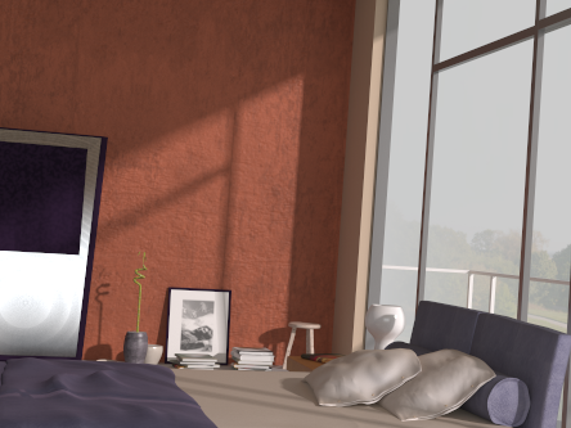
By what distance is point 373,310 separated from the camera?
20.1ft

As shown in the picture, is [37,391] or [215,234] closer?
[37,391]

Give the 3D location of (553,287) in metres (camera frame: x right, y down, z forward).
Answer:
(5.86, 1.62, 24.54)

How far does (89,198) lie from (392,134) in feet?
62.0

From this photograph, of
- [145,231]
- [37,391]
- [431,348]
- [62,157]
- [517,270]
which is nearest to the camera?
[37,391]

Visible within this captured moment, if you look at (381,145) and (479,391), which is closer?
(479,391)

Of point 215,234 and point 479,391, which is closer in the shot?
point 479,391

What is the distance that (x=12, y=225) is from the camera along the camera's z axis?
7921 millimetres

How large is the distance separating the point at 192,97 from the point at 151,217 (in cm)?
94

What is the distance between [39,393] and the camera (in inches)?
172

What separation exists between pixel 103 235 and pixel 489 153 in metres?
18.0

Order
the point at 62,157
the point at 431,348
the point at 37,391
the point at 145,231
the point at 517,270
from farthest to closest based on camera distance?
the point at 517,270
the point at 145,231
the point at 62,157
the point at 431,348
the point at 37,391

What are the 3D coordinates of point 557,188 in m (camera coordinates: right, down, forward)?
(5.96, -0.56, 24.59)

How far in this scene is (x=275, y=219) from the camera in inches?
344

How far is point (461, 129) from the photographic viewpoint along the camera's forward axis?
84.4 feet

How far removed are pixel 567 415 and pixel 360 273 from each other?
10.7 ft

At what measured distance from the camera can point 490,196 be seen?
25302mm

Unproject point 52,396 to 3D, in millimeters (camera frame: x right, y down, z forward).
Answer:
(-837, 661, 4296)

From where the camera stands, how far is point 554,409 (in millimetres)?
4269

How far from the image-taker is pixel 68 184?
8.01 meters

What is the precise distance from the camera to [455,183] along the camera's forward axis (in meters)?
25.7

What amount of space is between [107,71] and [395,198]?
60.1 feet

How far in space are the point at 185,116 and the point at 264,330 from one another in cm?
171
